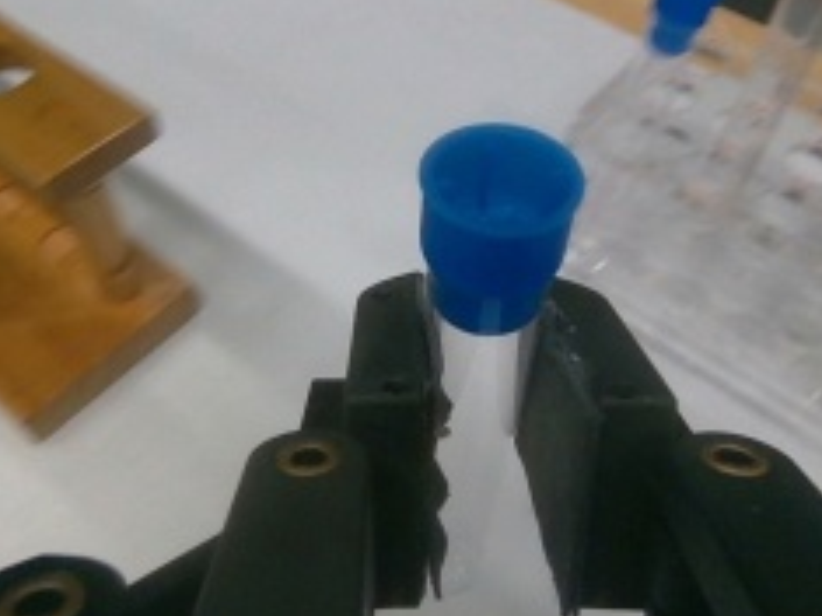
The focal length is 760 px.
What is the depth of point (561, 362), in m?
0.08
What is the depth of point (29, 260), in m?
0.25
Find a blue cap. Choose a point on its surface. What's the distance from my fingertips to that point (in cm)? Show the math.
Where the fingertips would meet: at (460, 344), depth ≈ 11.2 cm
Blue cap: at (498, 211), depth ≈ 6.9 cm
Ahead = object depth - fingertip depth = 6.9 - 11.2 = -4.3 cm
Right of the fingertips ≈ 0.0 cm
Down from the fingertips ≈ -1.5 cm
Total distance = √(ahead² + right² + down²) = √((-4.3)² + 0.0² + (-1.5)²) = 4.6 cm
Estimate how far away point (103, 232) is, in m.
0.22
